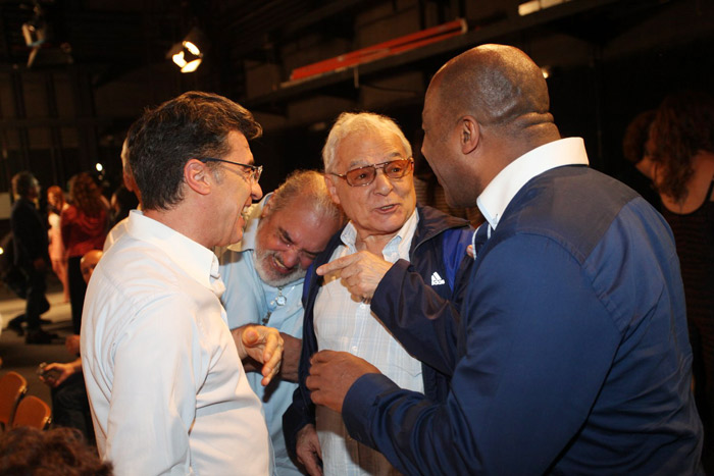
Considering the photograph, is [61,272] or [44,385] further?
[61,272]

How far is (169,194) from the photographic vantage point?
1.33 meters

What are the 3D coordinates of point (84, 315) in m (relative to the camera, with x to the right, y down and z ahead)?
(-0.67, 0.19, 1.29)

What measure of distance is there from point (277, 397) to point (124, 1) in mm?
9759

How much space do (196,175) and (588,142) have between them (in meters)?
2.96

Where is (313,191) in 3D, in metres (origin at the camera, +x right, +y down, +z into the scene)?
(-0.18, -0.20, 2.20)

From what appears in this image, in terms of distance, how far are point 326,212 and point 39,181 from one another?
1024cm

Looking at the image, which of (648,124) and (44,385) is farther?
(44,385)

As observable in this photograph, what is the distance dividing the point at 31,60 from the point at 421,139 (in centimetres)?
553

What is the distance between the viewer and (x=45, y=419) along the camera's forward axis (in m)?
2.21

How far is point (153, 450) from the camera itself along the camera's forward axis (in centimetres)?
105

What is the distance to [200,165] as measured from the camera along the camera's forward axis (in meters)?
1.35

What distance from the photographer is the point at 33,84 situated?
10.2m

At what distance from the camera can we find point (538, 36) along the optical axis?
3.71 metres

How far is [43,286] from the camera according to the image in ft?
23.1

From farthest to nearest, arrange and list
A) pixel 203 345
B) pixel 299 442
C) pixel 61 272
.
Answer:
pixel 61 272, pixel 299 442, pixel 203 345

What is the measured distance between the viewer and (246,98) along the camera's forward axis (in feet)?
24.0

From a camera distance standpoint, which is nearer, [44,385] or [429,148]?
[429,148]

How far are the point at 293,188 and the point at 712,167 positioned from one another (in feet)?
6.69

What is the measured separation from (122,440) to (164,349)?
0.19 metres

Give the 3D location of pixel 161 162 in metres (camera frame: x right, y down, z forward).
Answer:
(-0.49, -0.19, 1.33)

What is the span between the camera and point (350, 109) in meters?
5.96

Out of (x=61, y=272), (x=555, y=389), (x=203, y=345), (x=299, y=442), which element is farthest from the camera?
(x=61, y=272)
